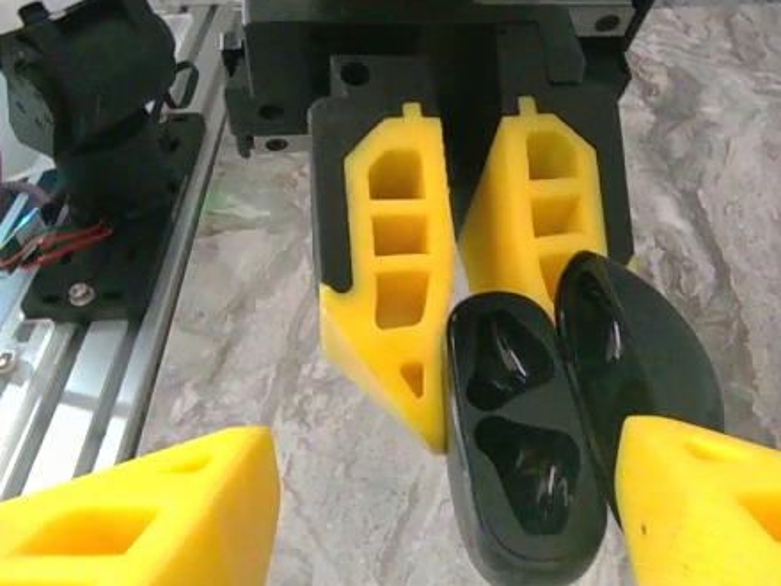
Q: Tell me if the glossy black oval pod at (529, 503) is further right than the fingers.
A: yes
